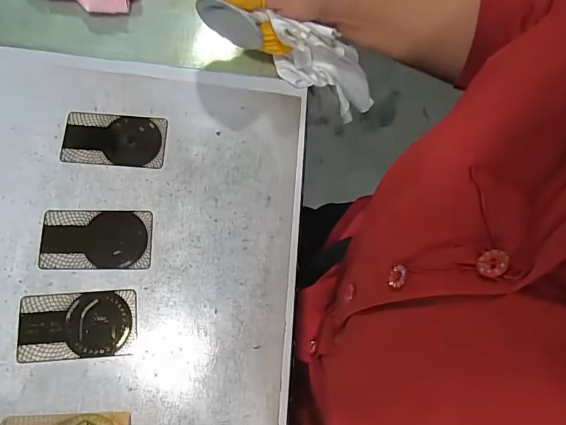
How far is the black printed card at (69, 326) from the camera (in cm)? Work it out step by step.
Edge pixels: (17, 330), (137, 322)
Physical size ≈ 8.9 cm
Size in pixels = √((137 − 17)² + (330 − 322)²) = 120 px
Focal length ≈ 420 px
Depth = focal length × physical size / size in pixels = 420 × 8.9 / 120 = 31.1 cm
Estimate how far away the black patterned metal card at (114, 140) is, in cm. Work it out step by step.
Edge pixels: (63, 136), (165, 144)
Physical size ≈ 8.8 cm
Size in pixels = √((165 − 63)² + (144 − 136)²) = 102 px
Depth = focal length × physical size / size in pixels = 420 × 8.8 / 102 = 36.2 cm
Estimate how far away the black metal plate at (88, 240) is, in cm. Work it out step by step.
Edge pixels: (40, 241), (151, 241)
Physical size ≈ 8.8 cm
Size in pixels = 151 − 40 = 111 px
Depth = focal length × physical size / size in pixels = 420 × 8.8 / 111 = 33.3 cm
